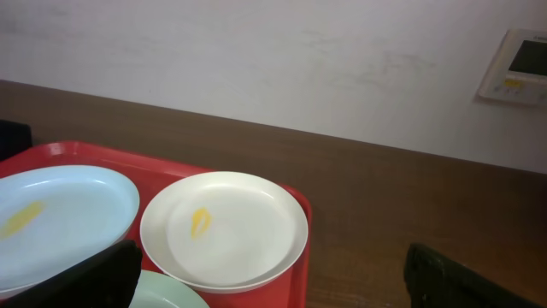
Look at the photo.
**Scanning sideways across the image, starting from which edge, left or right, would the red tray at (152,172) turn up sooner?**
left

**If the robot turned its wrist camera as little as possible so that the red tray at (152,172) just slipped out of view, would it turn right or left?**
right

